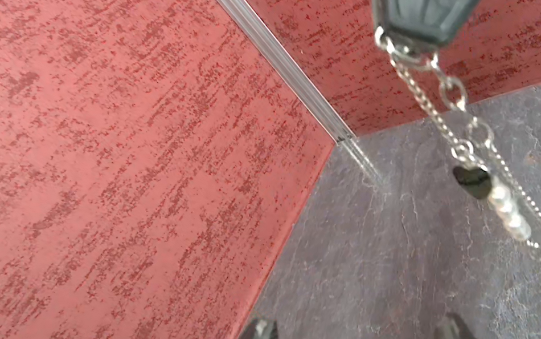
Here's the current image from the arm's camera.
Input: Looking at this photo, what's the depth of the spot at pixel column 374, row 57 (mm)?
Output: It's about 721 millimetres away.
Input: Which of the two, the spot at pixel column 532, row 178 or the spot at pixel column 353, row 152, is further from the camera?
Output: I think the spot at pixel column 353, row 152.
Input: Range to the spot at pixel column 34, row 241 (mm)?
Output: 584 millimetres.
